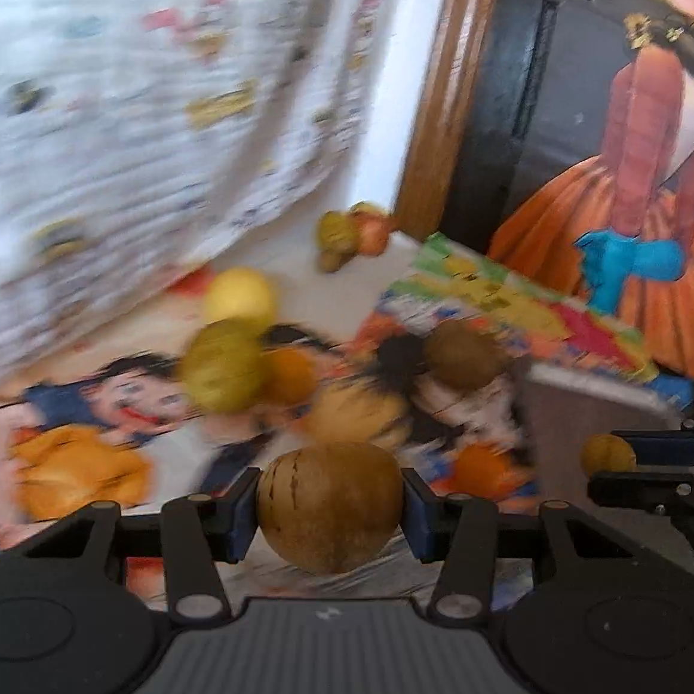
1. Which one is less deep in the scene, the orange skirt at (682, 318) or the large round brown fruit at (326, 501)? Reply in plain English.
The large round brown fruit, by the look of it.
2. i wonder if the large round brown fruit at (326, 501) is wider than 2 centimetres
yes
